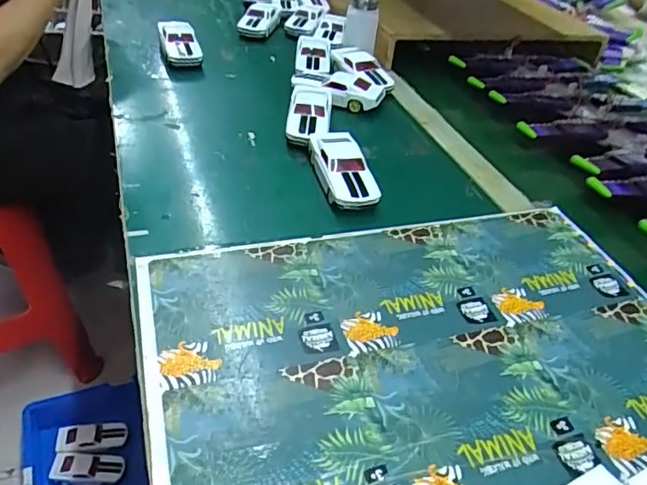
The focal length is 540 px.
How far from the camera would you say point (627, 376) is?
0.430 m

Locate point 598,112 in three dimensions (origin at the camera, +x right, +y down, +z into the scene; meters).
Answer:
(0.389, -0.184, 0.768)

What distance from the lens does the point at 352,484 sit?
0.345 meters

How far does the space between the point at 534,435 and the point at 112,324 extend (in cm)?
110.4

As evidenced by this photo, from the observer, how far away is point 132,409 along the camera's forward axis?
1.140 meters

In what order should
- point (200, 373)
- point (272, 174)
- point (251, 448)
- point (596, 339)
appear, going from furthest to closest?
point (272, 174) → point (596, 339) → point (200, 373) → point (251, 448)

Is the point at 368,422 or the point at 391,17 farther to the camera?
the point at 391,17

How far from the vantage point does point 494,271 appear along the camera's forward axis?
1.691 ft

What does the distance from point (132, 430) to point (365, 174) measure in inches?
33.46

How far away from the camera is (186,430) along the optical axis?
364 millimetres

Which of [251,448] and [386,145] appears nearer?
[251,448]

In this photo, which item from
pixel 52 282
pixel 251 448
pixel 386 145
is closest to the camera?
pixel 251 448

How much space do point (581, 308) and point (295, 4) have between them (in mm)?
825

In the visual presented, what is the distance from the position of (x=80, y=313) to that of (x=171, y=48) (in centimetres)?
69.6

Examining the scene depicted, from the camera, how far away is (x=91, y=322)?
50.19 inches

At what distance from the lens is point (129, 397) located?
1.145 m

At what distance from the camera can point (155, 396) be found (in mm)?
382

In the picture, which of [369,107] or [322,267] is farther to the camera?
[369,107]

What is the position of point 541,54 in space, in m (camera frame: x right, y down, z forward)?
(0.367, -0.318, 0.916)

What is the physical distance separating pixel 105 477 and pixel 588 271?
97.8cm

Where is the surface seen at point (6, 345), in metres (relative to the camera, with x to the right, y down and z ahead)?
(-0.626, 0.202, 1.071)

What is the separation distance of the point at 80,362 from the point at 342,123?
3.006 ft

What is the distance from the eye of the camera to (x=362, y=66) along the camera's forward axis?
2.656 ft
